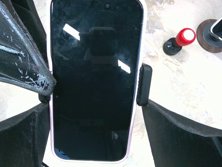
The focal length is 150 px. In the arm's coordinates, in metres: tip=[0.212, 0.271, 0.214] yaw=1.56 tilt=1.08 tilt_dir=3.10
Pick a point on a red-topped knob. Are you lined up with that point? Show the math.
Red-topped knob: at (182, 39)
Going straight down, the gripper lands at: (97, 101)
Offset right in the picture ≈ 0.184 m
Offset up in the picture ≈ 0.142 m
Picture right, in the arm's axes = (cos(yaw), sin(yaw)) = (cos(1.56), sin(1.56)) = (0.011, 1.000)
Picture up, in the arm's axes = (-sin(yaw), cos(yaw)) = (-1.000, 0.011)
Move = offset right * picture right + offset up * picture up = 0.184 * (0.011, 1.000) + 0.142 * (-1.000, 0.011) = (-0.140, 0.186) m
Target = tip + move = (0.212, 0.271) + (-0.140, 0.186) = (0.072, 0.457) m
Length of the move = sqrt((-0.140)^2 + 0.186^2) = 0.233 m
Lined up (within 0.02 m)? 0.233 >= 0.02, so no
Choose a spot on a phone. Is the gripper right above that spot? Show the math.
Phone: at (96, 80)
Going straight down, the gripper lands at: (97, 101)
Offset right in the picture ≈ -0.002 m
Offset up in the picture ≈ 0.015 m
Picture right, in the arm's axes = (cos(yaw), sin(yaw)) = (cos(1.56), sin(1.56)) = (0.011, 1.000)
Picture up, in the arm's axes = (-sin(yaw), cos(yaw)) = (-1.000, 0.011)
Move = offset right * picture right + offset up * picture up = -0.002 * (0.011, 1.000) + 0.015 * (-1.000, 0.011) = (-0.015, -0.002) m
Target = tip + move = (0.212, 0.271) + (-0.015, -0.002) = (0.197, 0.269) m
Length of the move = sqrt((-0.015)^2 + (-0.002)^2) = 0.015 m
Lined up (within 0.02 m)? 0.015 < 0.02, so yes
